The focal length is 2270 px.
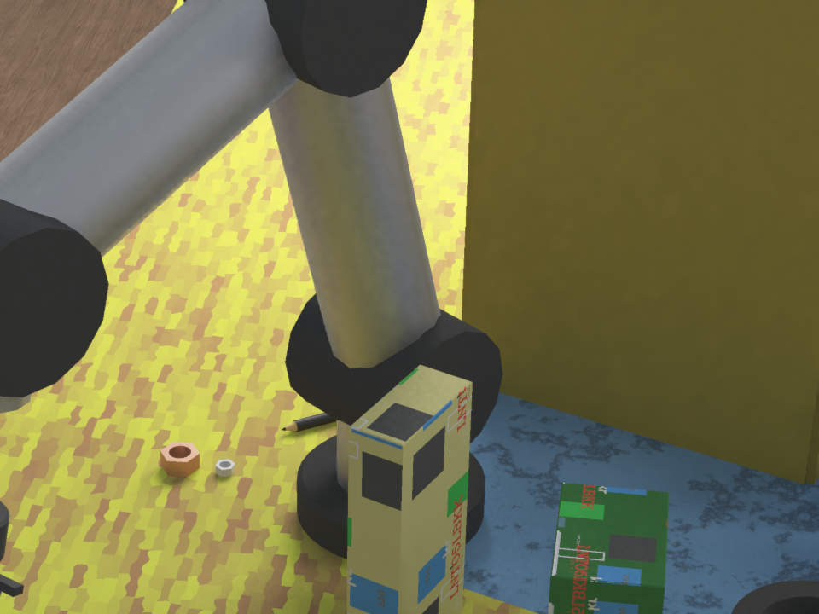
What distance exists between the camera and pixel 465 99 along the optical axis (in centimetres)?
227.5

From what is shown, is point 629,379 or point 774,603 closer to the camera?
point 774,603

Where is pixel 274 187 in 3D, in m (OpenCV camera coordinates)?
(-0.125, -0.111, 2.102)

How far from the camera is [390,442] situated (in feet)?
4.605

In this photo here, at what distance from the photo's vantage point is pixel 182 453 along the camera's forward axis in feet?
5.615

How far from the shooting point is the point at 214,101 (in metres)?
1.329

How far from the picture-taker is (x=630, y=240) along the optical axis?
168.3cm

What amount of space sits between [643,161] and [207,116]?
1.409ft

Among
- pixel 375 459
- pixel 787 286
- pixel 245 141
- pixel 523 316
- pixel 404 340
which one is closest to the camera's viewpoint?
pixel 375 459

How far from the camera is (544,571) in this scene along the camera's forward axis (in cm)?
160.6

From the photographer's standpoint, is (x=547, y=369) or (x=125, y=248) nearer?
(x=547, y=369)

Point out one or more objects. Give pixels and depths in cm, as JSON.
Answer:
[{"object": "nut", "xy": [180, 459], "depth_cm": 169.3}]

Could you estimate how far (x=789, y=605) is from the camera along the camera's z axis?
59.54 inches

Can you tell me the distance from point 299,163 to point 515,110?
28.9cm

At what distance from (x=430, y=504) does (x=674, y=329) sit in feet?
1.055

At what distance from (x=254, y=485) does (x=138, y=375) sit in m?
0.181

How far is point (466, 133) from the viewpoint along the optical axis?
2.208 meters

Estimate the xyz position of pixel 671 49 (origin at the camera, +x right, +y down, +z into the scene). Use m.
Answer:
(0.184, -0.181, 1.595)
